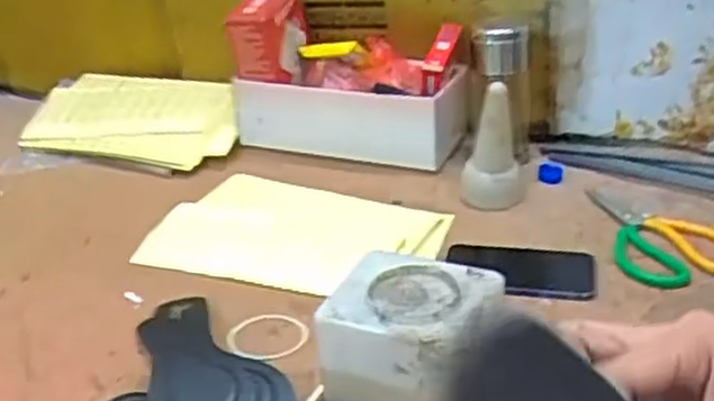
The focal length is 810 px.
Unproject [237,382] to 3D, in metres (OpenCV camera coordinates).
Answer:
(-0.098, 0.150, 0.664)

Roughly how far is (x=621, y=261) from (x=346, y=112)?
0.379 meters

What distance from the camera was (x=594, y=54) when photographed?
1.024 m

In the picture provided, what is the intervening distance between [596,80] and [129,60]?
0.762 metres

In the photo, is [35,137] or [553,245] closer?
[553,245]

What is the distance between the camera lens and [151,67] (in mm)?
1381

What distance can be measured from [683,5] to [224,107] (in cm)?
59.8

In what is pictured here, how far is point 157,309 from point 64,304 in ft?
0.382

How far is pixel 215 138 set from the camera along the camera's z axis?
108.2 cm

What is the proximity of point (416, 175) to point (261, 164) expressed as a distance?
20.9cm

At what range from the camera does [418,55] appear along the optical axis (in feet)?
3.621

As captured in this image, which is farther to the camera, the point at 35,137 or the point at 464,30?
the point at 35,137

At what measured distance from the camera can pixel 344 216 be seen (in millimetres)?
956

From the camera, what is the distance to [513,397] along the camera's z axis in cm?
30.7

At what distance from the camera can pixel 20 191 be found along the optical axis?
107.8 centimetres

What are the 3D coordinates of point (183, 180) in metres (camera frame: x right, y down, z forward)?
(-0.229, -0.027, 1.066)

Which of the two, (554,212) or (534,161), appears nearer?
(554,212)

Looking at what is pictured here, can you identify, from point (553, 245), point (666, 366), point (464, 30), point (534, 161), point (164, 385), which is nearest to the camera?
point (666, 366)

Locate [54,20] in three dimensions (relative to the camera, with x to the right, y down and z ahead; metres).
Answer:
(-0.495, -0.294, 1.310)

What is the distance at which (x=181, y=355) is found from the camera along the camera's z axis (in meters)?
0.709

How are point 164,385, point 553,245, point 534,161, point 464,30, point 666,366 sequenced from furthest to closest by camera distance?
point 534,161 > point 464,30 > point 553,245 > point 164,385 > point 666,366

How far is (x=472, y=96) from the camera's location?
1.028 m

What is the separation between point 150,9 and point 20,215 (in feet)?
1.333
